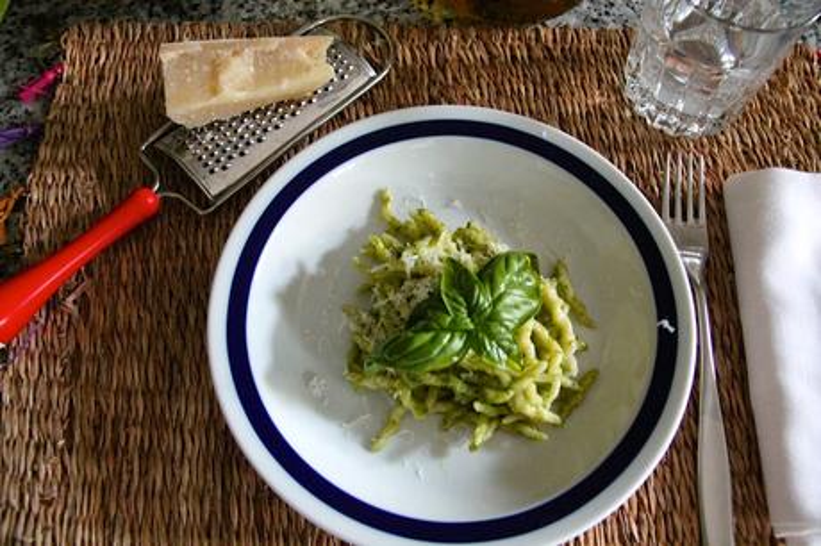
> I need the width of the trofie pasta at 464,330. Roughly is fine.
121 millimeters.
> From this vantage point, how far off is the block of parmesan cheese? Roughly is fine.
735 millimeters.
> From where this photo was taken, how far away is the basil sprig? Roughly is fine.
629 millimeters.
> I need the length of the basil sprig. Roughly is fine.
96 millimeters.
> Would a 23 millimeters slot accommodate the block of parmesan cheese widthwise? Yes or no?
No.
